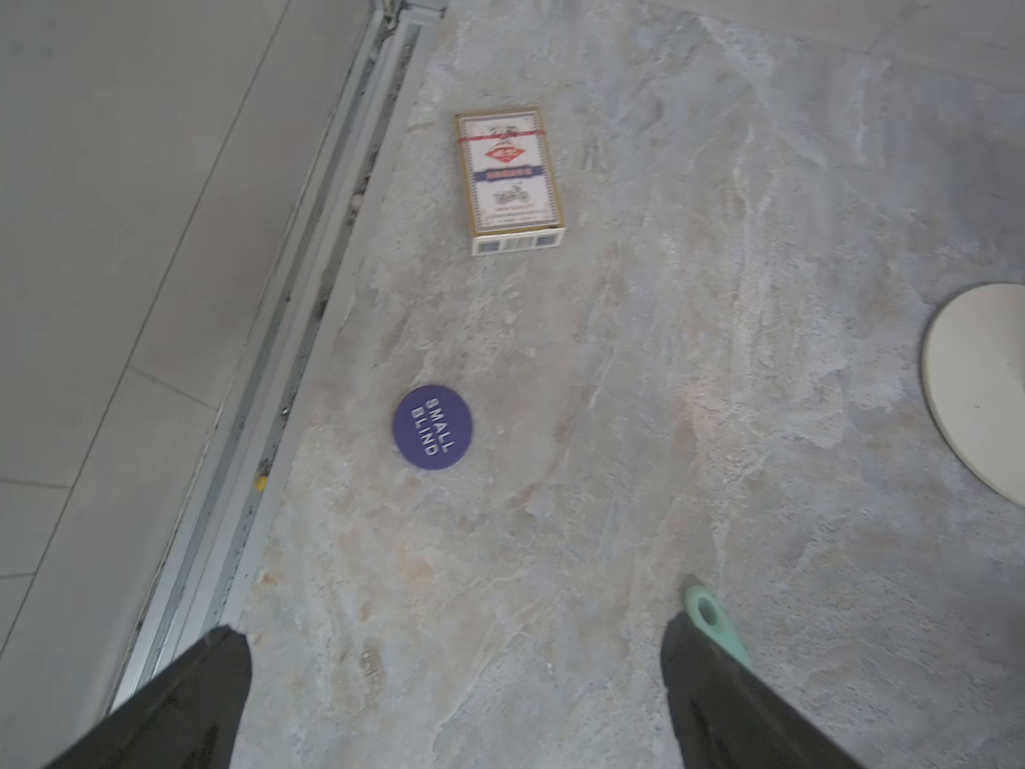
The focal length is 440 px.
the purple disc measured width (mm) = 46
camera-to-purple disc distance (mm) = 262
